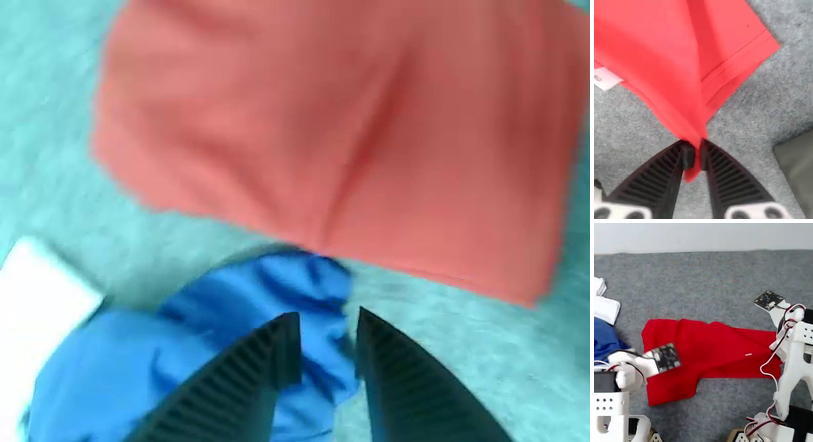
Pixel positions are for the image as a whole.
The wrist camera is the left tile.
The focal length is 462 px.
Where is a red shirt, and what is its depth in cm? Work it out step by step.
Position in the image: (349, 134)
Edge pixels: (106, 56), (574, 159)
Size in pixels = √((574 - 106)² + (159 - 56)²) = 479 px
Physical size ≈ 20.2 cm
Distance from the camera = focal length × physical size / size in pixels = 462 × 20.2 / 479 = 19.5 cm
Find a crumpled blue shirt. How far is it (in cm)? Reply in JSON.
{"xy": [186, 359], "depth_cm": 20.1}
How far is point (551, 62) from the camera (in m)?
0.166
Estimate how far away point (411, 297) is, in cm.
20.8
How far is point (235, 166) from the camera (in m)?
0.206
